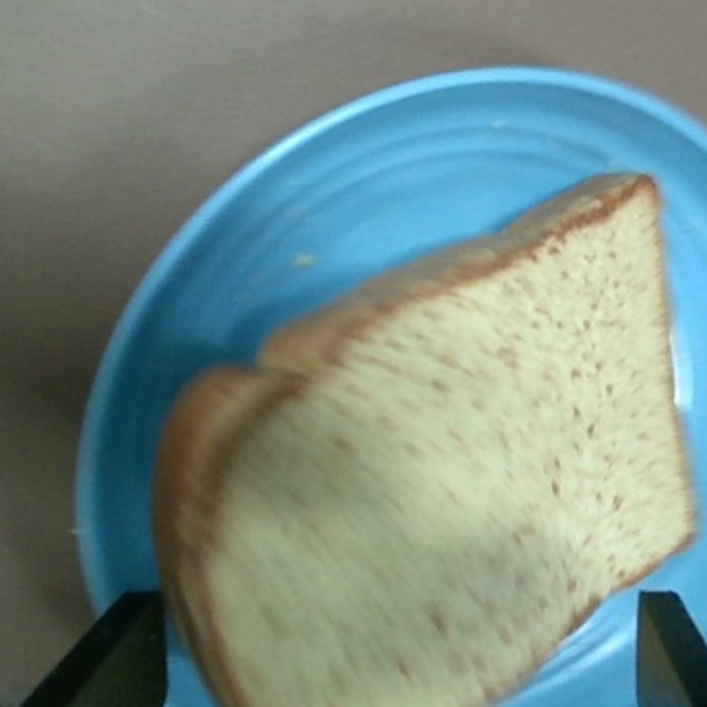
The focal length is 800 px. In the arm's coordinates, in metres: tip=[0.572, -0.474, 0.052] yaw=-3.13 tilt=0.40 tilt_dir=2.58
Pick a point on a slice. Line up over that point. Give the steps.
Slice: pixel (397, 503)
Spot straight below the gripper: (387, 574)
Gap right in the image: about 0.004 m
Gap up in the image: about 0.016 m
Image right, in the arm's axes = (cos(yaw), sin(yaw)) = (cos(-3.13), sin(-3.13)) = (-1.000, -0.012)
Image up, in the arm's axes = (-sin(yaw), cos(yaw)) = (0.012, -1.000)
Move = gap right * image right + gap up * image up = 0.004 * (-1.000, -0.012) + 0.016 * (0.012, -1.000) = (-0.004, -0.016) m
Target = tip + move = (0.572, -0.474) + (-0.004, -0.016) = (0.568, -0.490) m
Distance to move = sqrt((-0.004)^2 + (-0.016)^2) = 0.016 m
Already lined up (within 0.02 m)? 0.016 < 0.02, so yes
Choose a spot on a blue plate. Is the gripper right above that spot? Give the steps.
Blue plate: pixel (420, 166)
Spot straight below the gripper: (387, 574)
Gap right in the image: about 0.023 m
Gap up in the image: about 0.083 m
Image right, in the arm's axes = (cos(yaw), sin(yaw)) = (cos(-3.13), sin(-3.13)) = (-1.000, -0.012)
Image up, in the arm's axes = (-sin(yaw), cos(yaw)) = (0.012, -1.000)
Move = gap right * image right + gap up * image up = 0.023 * (-1.000, -0.012) + 0.083 * (0.012, -1.000) = (-0.022, -0.083) m
Target = tip + move = (0.572, -0.474) + (-0.022, -0.083) = (0.550, -0.557) m
Distance to move = sqrt((-0.022)^2 + (-0.083)^2) = 0.086 m
Lined up (within 0.02 m)? 0.086 >= 0.02, so no
